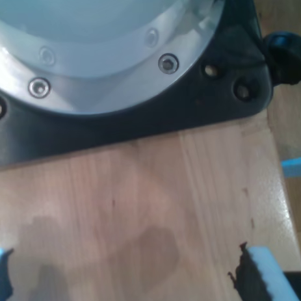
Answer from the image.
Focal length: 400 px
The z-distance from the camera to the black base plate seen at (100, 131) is 15.8 cm.
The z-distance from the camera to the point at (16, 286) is 16.5 cm.
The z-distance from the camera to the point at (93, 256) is 17.0 cm.
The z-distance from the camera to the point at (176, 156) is 17.7 cm.
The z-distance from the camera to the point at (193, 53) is 16.1 cm.
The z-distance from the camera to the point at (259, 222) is 17.8 cm.
